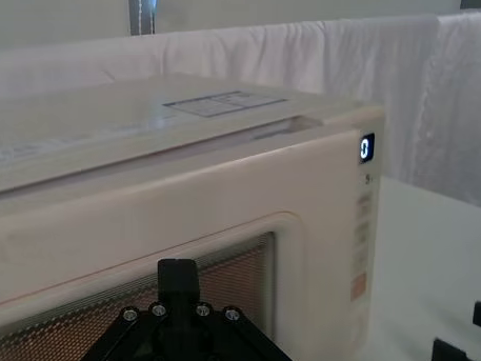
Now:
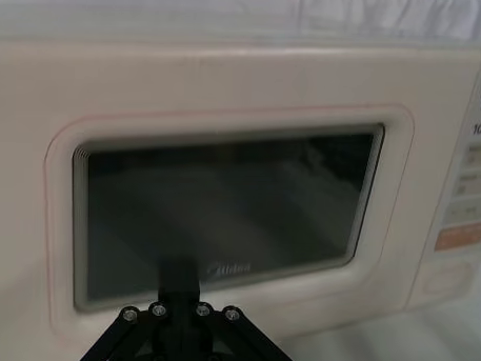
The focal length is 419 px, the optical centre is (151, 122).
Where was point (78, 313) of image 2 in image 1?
out of view
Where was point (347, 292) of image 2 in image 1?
out of view
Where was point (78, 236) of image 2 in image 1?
out of view
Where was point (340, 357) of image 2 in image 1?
out of view
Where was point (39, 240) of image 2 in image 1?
out of view
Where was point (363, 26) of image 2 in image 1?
[229, 70]
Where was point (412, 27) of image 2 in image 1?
[272, 63]
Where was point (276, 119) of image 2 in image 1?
[127, 255]
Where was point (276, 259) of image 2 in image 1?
out of view
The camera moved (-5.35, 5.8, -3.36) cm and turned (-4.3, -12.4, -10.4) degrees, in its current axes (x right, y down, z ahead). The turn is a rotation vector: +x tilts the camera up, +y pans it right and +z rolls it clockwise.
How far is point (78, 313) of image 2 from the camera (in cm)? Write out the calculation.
Match in image 1: out of view, so can't triangulate
Depth by eye ~ 27.4 cm
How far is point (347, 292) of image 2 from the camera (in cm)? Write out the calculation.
Match in image 1: out of view, so can't triangulate
Depth by eye ~ 34.6 cm
